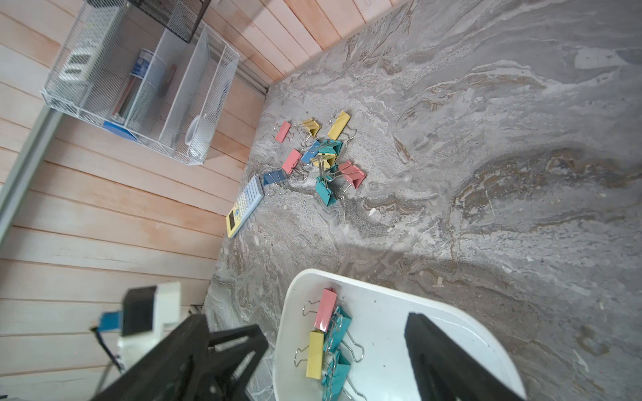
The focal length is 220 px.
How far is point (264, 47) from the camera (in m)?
0.696
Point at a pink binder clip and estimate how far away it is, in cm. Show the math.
Pixel: (353, 174)
Endpoints: (342, 163), (361, 182)
Size in the image = √((361 - 342)² + (182 - 163)²) = 27 px
Physical size ≈ 4.7 cm
Depth = focal length × physical size / size in the image = 220 × 4.7 / 27 = 38.3 cm
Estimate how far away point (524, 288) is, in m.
0.202
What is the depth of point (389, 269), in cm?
29.3
